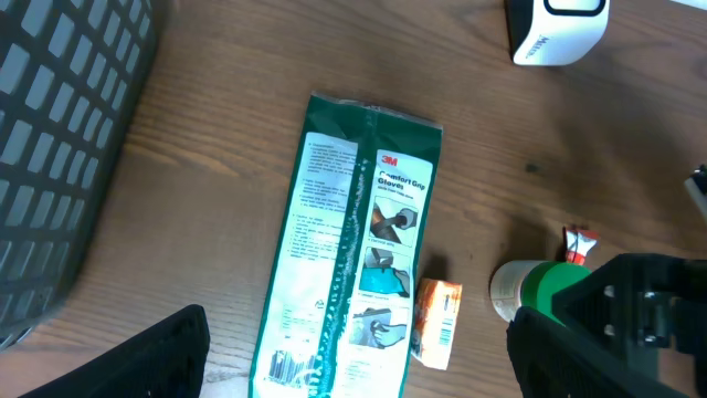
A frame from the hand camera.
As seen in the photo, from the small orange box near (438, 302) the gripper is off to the left.
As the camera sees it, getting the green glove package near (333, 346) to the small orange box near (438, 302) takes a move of 9.3 cm to the right, 3.5 cm up and 1.0 cm forward.
